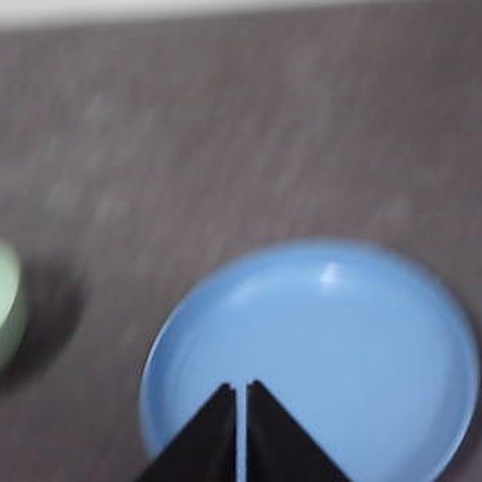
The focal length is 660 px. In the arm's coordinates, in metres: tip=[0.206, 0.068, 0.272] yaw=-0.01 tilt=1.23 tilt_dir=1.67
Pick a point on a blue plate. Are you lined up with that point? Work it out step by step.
Blue plate: pixel (314, 371)
Going straight down, the gripper lands: below the image
Error right in the image ≈ -0.021 m
Error up in the image ≈ 0.186 m
Image right, in the arm's axes = (cos(yaw), sin(yaw)) = (cos(-0.01), sin(-0.01)) = (1.000, -0.010)
Image up, in the arm's axes = (-sin(yaw), cos(yaw)) = (0.010, 1.000)
Move = error right × image right + error up × image up = -0.021 × (1.000, -0.010) + 0.186 × (0.010, 1.000) = (-0.019, 0.186) m
Target = tip + move = (0.206, 0.068) + (-0.019, 0.186) = (0.187, 0.254) m
Distance to move = √((-0.019)² + 0.186²) = 0.187 m
Lined up (within 0.02 m)? 0.187 ≥ 0.02, so no
